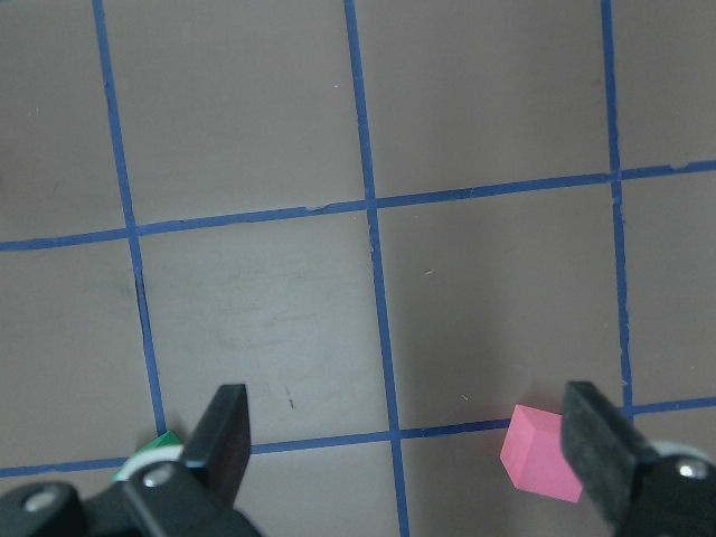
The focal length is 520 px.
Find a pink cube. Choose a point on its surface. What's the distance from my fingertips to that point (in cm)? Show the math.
Where the fingertips would meet: at (404, 393), depth ~ 15.9 cm
Pink cube: at (533, 459), depth ~ 47.1 cm
Ahead = object depth - fingertip depth = 47.1 - 15.9 = 31.2 cm
Right of the fingertips ~ 13.8 cm
Down from the fingertips ~ 13.5 cm
Distance = sqrt(ahead**2 + right**2 + down**2) = sqrt(31.2**2 + 13.8**2 + 13.5**2) = 36.7 cm
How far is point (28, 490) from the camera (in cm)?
9.3
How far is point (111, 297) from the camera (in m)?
0.52
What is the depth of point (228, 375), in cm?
53.0
